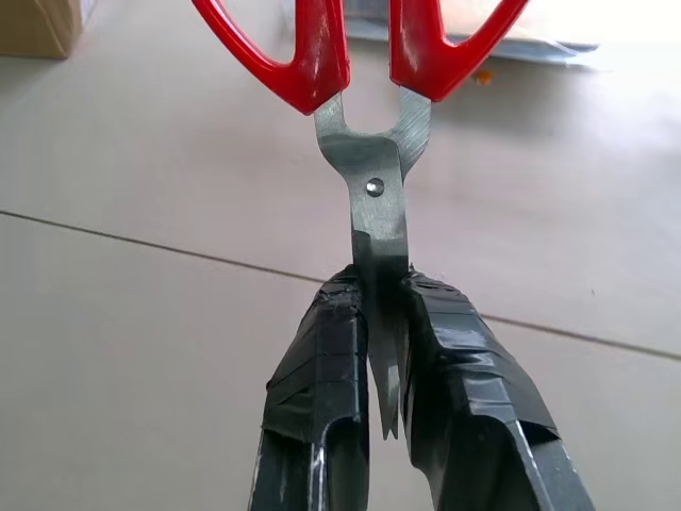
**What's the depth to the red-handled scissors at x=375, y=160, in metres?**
The depth is 0.095m.

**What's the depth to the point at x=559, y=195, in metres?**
The depth is 0.229m.

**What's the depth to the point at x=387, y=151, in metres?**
The depth is 0.095m.

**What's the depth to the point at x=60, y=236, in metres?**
The depth is 0.205m.

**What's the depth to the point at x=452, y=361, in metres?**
The depth is 0.062m.

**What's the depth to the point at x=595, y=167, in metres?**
The depth is 0.241m.

